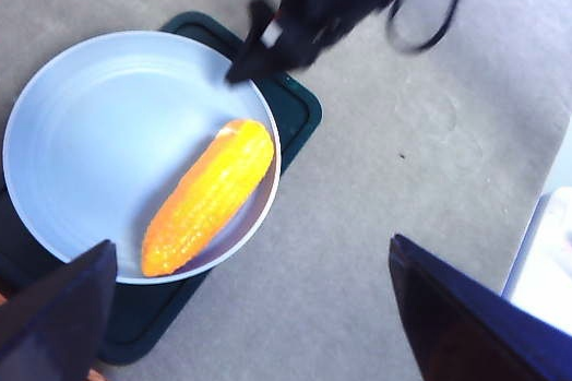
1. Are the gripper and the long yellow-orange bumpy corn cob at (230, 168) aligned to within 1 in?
no
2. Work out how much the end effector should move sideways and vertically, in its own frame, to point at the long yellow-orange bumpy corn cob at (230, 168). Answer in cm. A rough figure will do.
You'd move 2 cm left and 8 cm down.
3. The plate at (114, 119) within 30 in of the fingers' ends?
yes
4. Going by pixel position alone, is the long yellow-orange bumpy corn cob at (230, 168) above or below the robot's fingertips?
In the image, the long yellow-orange bumpy corn cob at (230, 168) is above the robot's fingertips.
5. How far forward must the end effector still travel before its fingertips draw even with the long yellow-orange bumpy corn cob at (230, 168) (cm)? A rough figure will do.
Around 22 cm forward.
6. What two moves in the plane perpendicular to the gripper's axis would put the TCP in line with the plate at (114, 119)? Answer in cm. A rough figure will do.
Move the gripper 12 cm left and 6 cm down.
